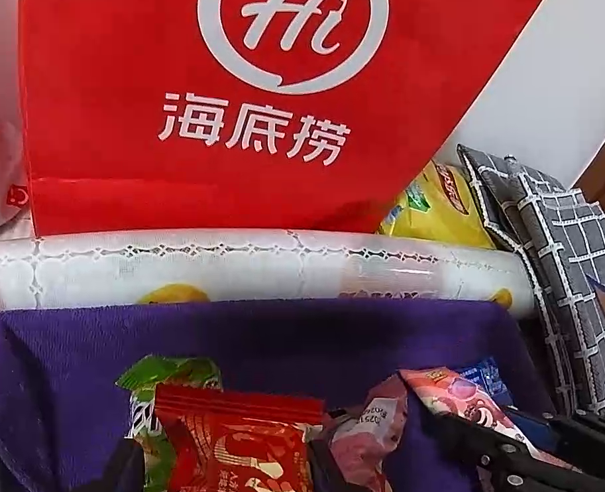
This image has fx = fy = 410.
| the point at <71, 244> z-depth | 6.0 inches |
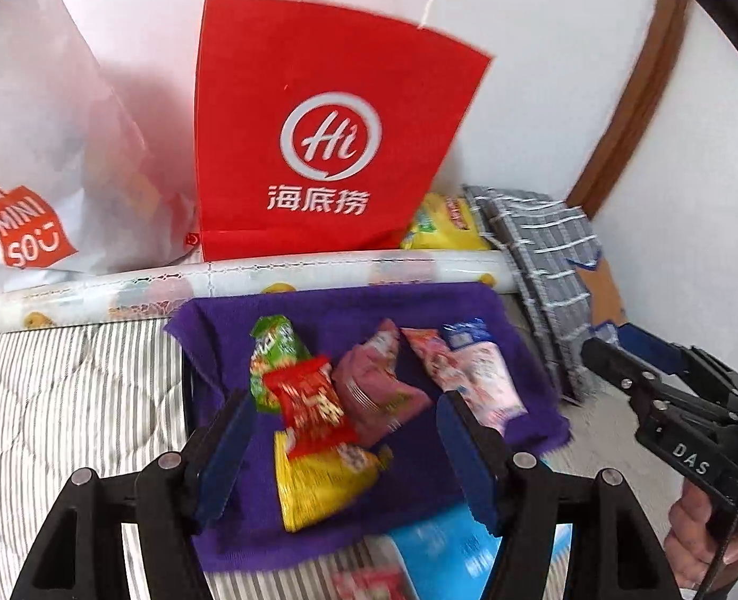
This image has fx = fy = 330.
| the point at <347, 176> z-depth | 11.1 inches |
